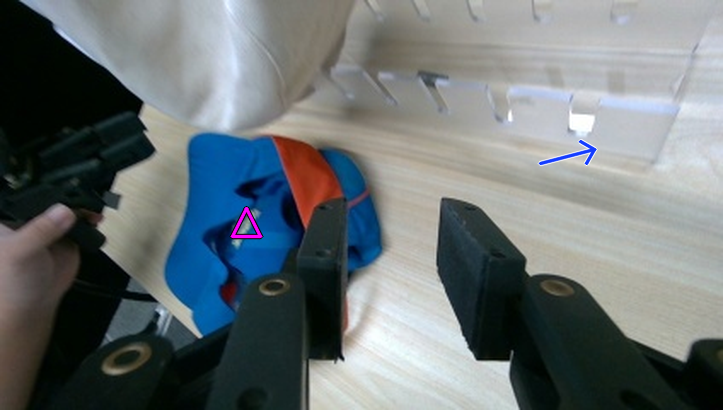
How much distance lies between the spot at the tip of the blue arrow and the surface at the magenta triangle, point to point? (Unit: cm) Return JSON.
{"estimate_cm": 25.4}
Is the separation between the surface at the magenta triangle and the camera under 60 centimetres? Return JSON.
{"estimate": true}
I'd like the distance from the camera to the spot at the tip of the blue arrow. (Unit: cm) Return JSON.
{"estimate_cm": 21.0}
